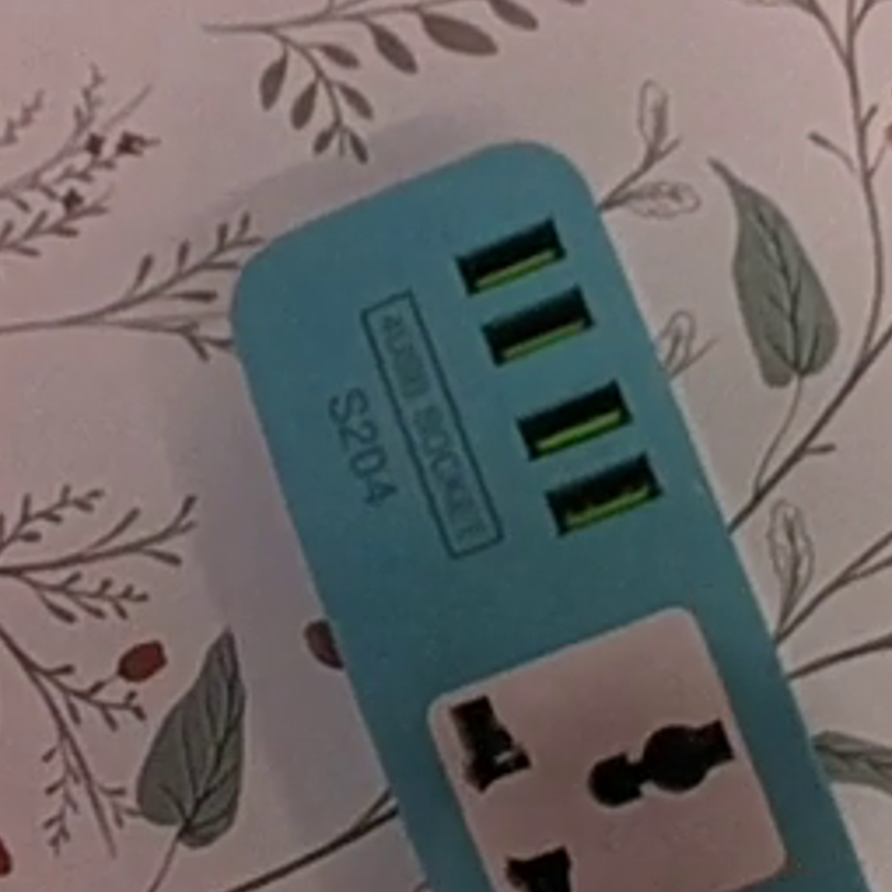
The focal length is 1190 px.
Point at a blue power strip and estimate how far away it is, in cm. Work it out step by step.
Pixel: (582, 718)
Edge pixels: (415, 838), (789, 691)
Span in pixels = sqrt((789 - 415)**2 + (838 - 691)**2) = 402 px
Physical span ~ 4.7 cm
Depth = focal length * physical span / span in pixels = 1190 * 4.7 / 402 = 13.9 cm
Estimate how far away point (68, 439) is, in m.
0.176
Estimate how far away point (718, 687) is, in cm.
13.5
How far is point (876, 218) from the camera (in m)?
0.172
